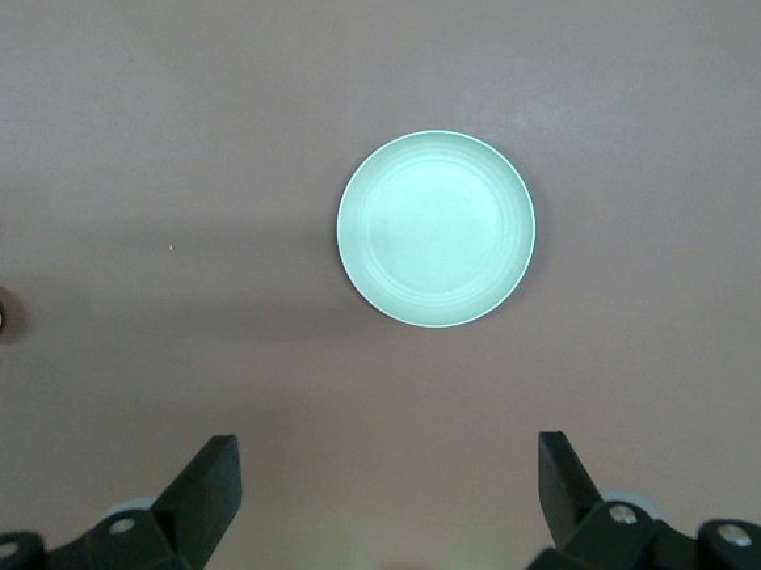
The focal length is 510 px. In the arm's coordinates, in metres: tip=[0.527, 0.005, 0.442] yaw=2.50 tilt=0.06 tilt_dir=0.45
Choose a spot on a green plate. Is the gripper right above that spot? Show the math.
Green plate: pixel (436, 228)
Where the gripper would land: (419, 247)
Gap right in the image ~ 0.019 m
Gap up in the image ~ 0.022 m
Image right, in the arm's axes = (cos(yaw), sin(yaw)) = (cos(2.50), sin(2.50)) = (-0.801, 0.598)
Image up, in the arm's axes = (-sin(yaw), cos(yaw)) = (-0.598, -0.801)
Move = gap right * image right + gap up * image up = 0.019 * (-0.801, 0.598) + 0.022 * (-0.598, -0.801) = (-0.028, -0.006) m
Target = tip + move = (0.527, 0.005) + (-0.028, -0.006) = (0.499, -0.001) m
Length of the move = sqrt((-0.028)**2 + (-0.006)**2) = 0.029 m
Lined up (within 0.02 m)? 0.029 >= 0.02, so no
